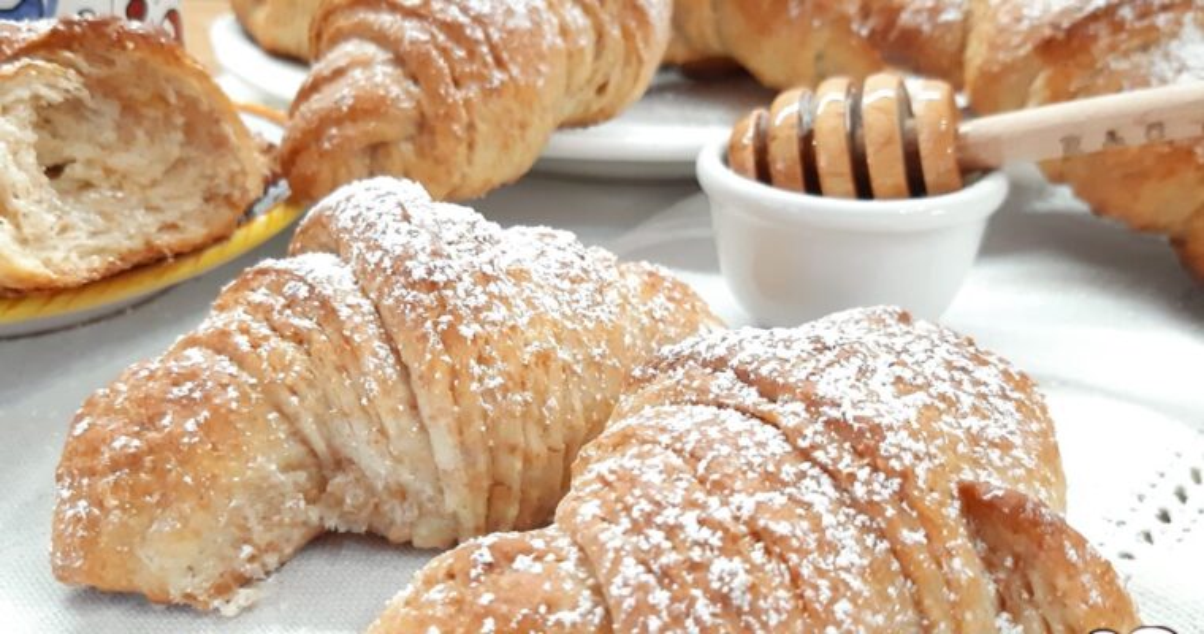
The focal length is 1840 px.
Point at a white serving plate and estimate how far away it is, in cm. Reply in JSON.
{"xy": [566, 152], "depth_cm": 48.9}
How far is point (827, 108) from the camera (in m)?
0.410
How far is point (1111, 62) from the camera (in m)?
0.439
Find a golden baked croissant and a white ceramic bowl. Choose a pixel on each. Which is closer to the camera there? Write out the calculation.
Golden baked croissant: at (357, 398), depth ≈ 33.9 cm
White ceramic bowl: at (843, 246), depth ≈ 40.7 cm
Comparison: 33.9 < 40.7
Answer: golden baked croissant
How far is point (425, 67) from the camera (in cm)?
44.2
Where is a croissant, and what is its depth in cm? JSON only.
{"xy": [800, 500], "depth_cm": 29.4}
